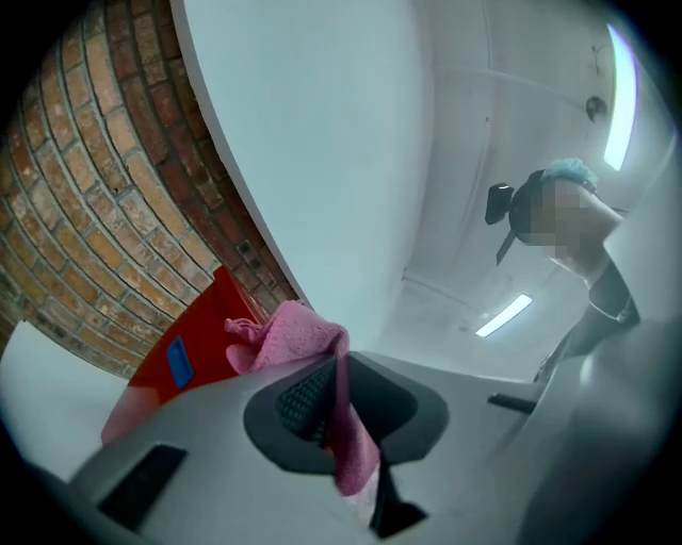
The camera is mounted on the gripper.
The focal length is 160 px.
(1) The surface at (419, 265) — depth in centimetres? Number only.
Solution: 243
(2) Compared with the surface at (474, 172), is the surface at (393, 309) farther from the camera?
Solution: Yep
(3) Is the surface at (434, 326) nearer the camera than the surface at (459, 302) is?
Solution: Nope
(4) which of the surface at (338, 260) and the surface at (293, 238) does the camera see from farther away
Solution: surface at (338, 260)
(5) Any idea how far the surface at (419, 265) is from the surface at (474, 172) in centimetres? Number only.
Solution: 156
